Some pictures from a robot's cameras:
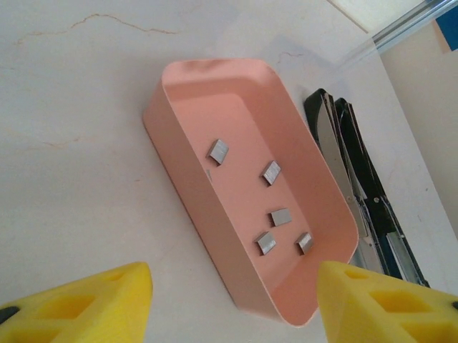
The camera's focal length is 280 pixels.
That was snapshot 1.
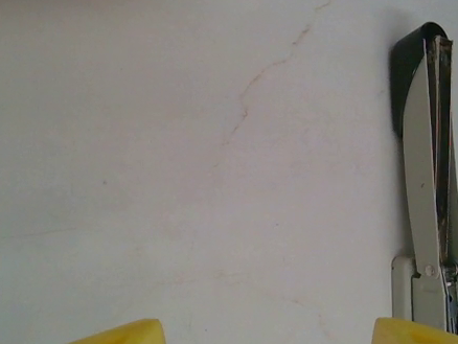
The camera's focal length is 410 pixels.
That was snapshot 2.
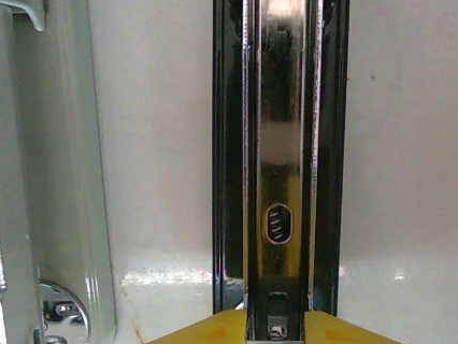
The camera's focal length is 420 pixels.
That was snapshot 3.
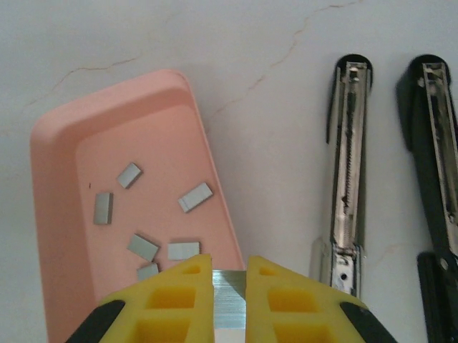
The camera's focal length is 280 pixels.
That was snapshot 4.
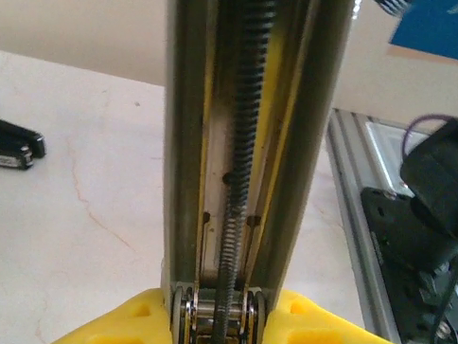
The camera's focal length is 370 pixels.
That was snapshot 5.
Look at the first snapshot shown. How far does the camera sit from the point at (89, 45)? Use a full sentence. In camera coordinates, the point at (89, 45) has a depth of 190 millimeters.
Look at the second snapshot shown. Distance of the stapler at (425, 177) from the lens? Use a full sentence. The depth of the stapler at (425, 177) is 222 millimeters.
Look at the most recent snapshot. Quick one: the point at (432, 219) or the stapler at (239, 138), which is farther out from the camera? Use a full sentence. Depth comparison of the stapler at (239, 138) and the point at (432, 219): the farther is the point at (432, 219).
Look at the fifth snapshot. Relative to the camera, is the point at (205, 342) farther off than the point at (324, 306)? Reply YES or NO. NO
